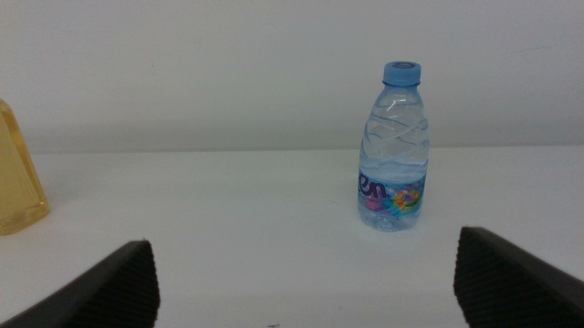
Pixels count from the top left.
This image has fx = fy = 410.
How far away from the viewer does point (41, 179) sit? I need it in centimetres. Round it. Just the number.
54
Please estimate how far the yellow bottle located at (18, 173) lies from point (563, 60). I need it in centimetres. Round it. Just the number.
73
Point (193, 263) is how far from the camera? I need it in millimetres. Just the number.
392
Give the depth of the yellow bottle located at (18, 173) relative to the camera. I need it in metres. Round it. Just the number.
0.44
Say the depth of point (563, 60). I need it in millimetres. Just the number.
601
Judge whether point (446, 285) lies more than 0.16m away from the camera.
Yes.
